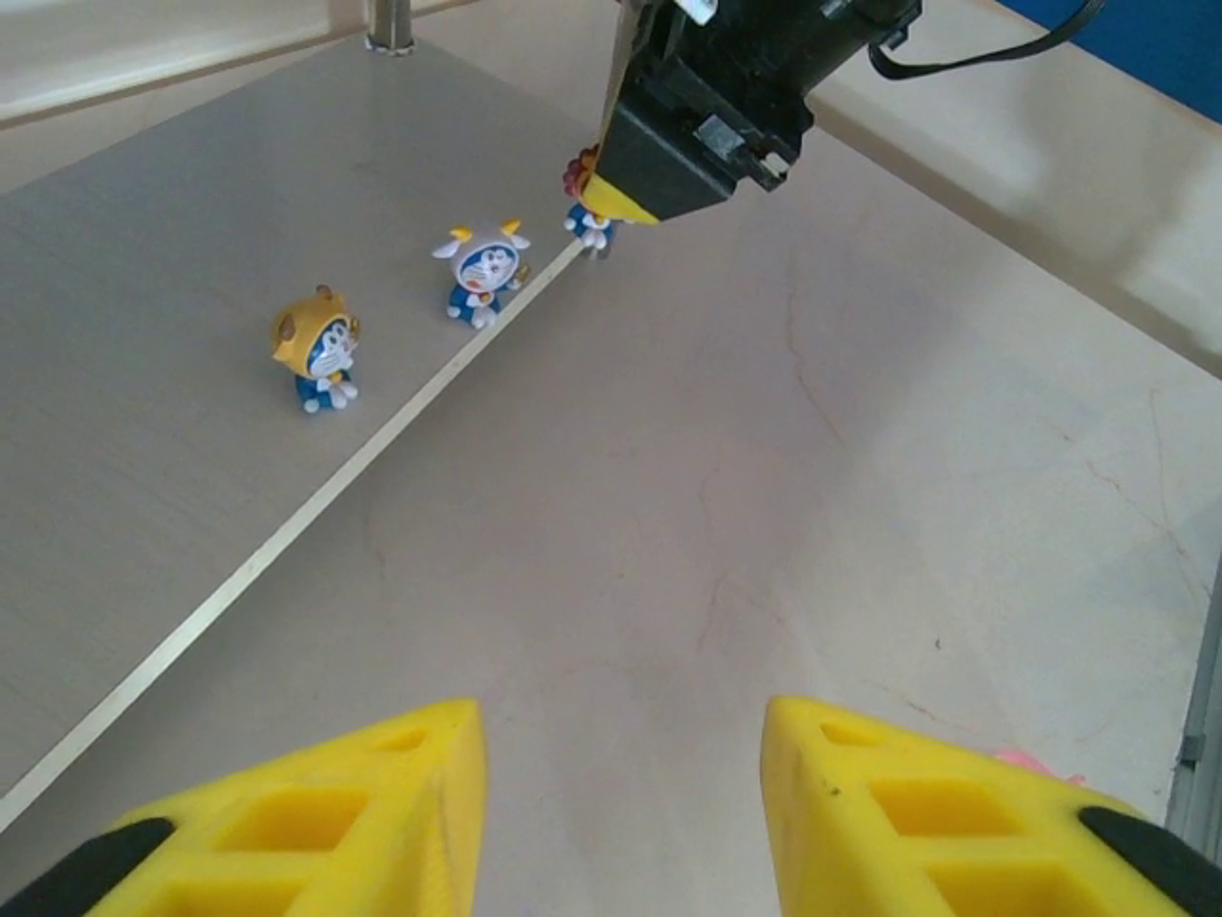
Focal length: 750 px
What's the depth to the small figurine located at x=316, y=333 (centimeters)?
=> Around 26.6 centimeters
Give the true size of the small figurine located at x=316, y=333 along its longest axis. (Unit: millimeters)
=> Around 45 millimeters
